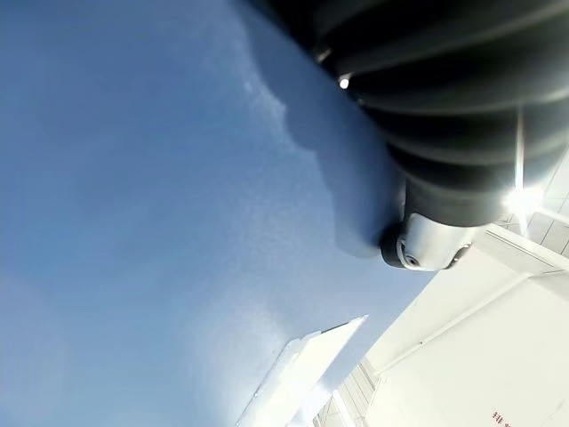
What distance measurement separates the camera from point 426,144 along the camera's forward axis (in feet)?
0.22

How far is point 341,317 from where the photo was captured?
0.14 metres

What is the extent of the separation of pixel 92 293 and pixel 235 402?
0.10 metres

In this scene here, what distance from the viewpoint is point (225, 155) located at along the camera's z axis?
60 mm

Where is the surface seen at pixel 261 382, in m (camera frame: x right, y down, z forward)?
(-0.014, 0.073, 0.133)

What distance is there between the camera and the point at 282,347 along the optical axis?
0.12 meters

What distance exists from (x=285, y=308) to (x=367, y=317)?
0.07 m

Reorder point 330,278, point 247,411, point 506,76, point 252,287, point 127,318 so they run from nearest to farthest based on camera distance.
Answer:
point 506,76
point 127,318
point 252,287
point 330,278
point 247,411

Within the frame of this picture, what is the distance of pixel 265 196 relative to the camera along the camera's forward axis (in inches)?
2.82

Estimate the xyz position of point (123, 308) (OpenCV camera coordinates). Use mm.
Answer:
(-41, 19, 67)

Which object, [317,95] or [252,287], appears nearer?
[317,95]

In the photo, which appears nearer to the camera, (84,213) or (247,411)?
(84,213)

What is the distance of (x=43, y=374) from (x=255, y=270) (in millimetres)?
56

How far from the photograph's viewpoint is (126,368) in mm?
79

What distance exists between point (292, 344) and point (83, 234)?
0.10 meters

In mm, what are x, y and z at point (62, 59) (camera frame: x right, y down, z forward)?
(-33, -25, 39)

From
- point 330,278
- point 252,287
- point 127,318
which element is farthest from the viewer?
point 330,278

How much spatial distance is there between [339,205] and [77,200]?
0.216ft

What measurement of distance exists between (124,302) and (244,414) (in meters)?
0.11

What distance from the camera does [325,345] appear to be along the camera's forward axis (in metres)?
0.15

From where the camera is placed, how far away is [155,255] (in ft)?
0.21

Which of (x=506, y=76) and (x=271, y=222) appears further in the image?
(x=271, y=222)

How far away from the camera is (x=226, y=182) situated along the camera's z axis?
6.4cm
